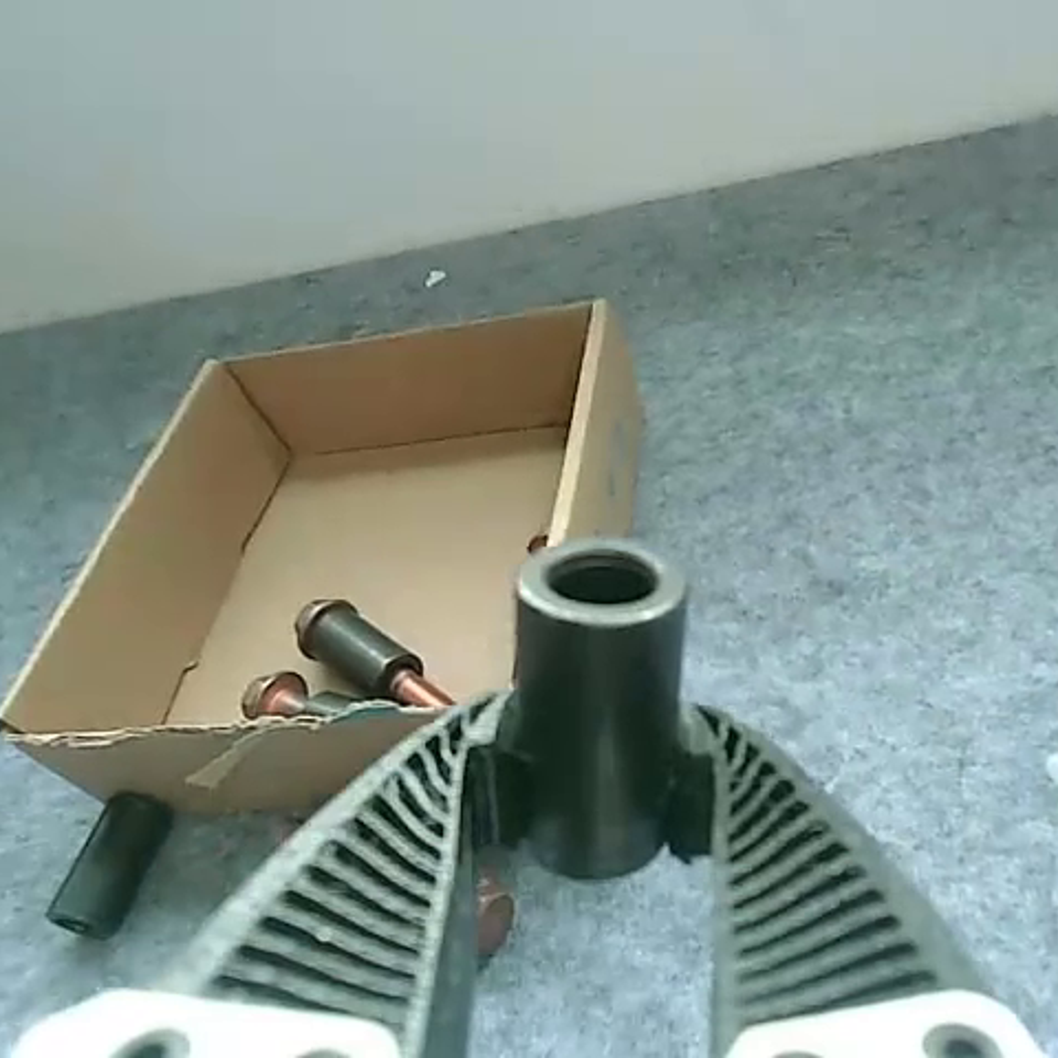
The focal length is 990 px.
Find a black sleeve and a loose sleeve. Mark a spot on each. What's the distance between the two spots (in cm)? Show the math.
Black sleeve: at (596, 706), depth ≈ 9.9 cm
Loose sleeve: at (106, 867), depth ≈ 26.9 cm
Offset across the image ≈ 15.9 cm
Depth offset = 26.9 - 9.9 = 17.0 cm
Total distance = √(offset across the image² + depth offset²) = √(15.9² + 17.0²) = 23.3 cm
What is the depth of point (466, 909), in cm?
9.0
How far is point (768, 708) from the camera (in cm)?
26.6
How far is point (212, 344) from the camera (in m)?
0.479
